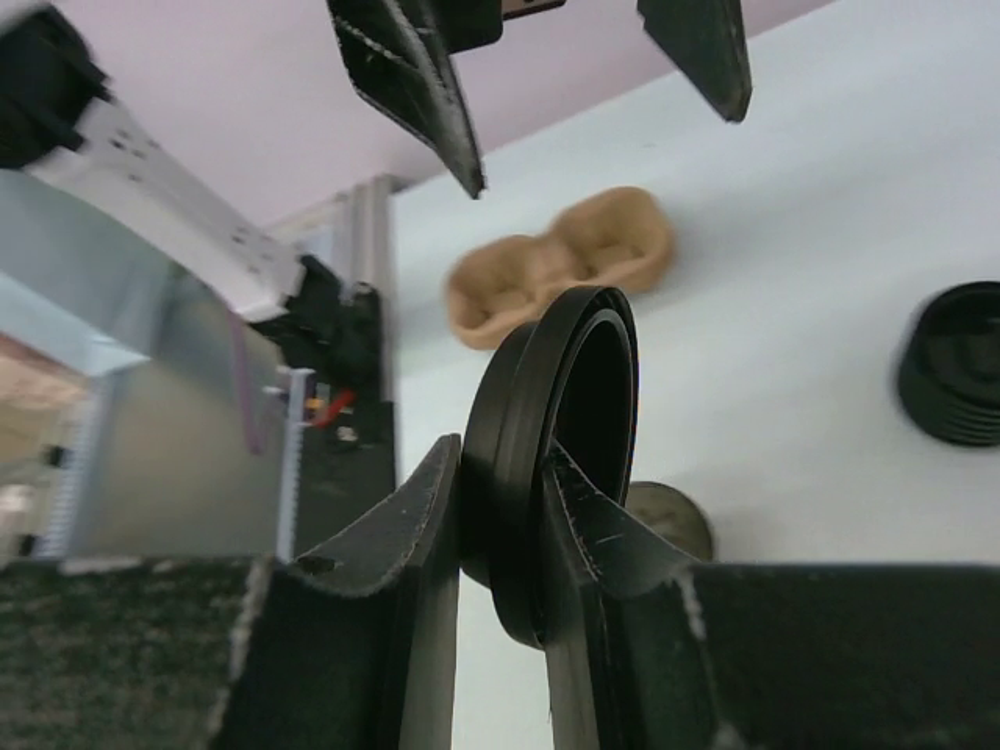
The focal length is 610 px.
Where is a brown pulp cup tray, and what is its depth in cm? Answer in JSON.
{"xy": [610, 241], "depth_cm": 58.3}
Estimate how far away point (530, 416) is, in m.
0.120
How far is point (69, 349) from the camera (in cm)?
81.5
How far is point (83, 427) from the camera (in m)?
0.830
